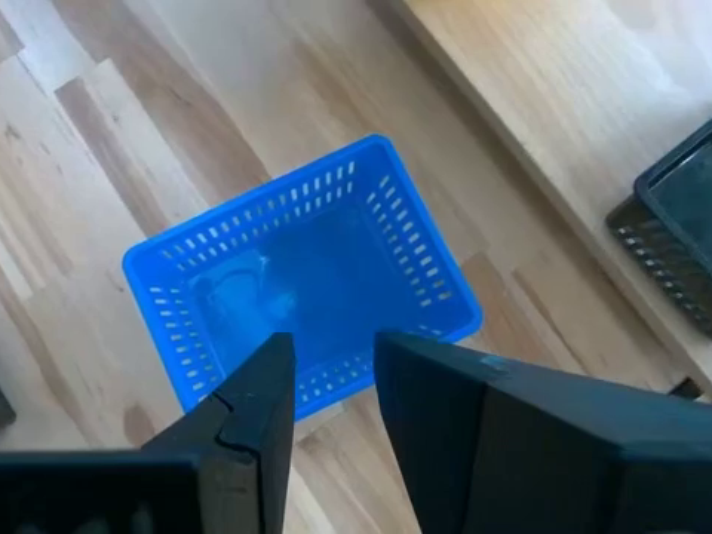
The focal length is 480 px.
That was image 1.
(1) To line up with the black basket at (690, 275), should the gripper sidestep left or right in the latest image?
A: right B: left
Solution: A: right
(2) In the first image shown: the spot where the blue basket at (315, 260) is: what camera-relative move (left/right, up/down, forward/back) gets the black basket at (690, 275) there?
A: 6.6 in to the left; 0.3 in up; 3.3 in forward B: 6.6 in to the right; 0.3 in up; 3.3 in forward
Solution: A: 6.6 in to the left; 0.3 in up; 3.3 in forward
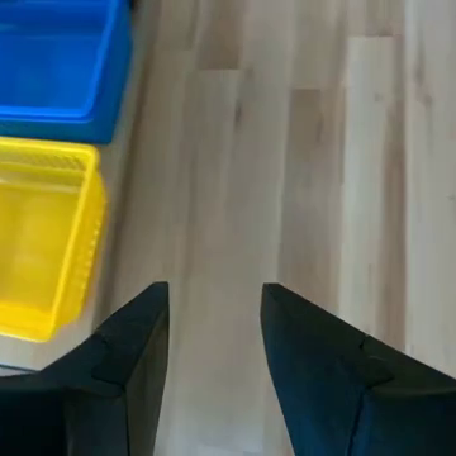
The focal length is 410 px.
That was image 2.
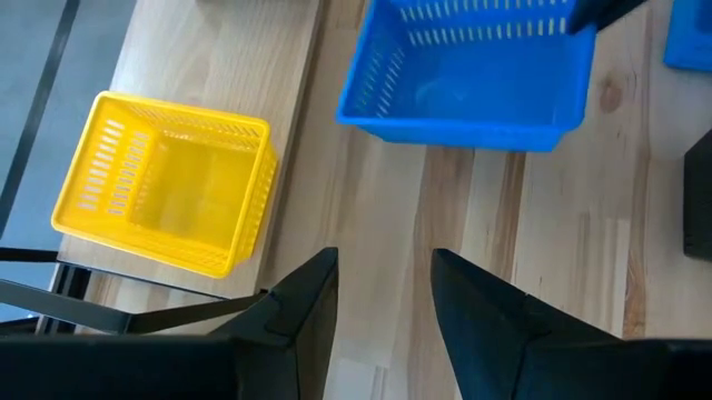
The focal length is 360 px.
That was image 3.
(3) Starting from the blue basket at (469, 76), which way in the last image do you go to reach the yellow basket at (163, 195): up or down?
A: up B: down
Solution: B: down
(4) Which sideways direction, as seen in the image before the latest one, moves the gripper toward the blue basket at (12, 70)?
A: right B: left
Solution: B: left
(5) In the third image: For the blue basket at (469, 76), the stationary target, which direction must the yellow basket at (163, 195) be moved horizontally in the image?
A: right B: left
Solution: A: right
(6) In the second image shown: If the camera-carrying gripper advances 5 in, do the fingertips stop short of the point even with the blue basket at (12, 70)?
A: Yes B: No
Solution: A: Yes
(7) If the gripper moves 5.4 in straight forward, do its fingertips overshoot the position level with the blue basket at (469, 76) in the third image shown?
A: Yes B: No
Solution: B: No
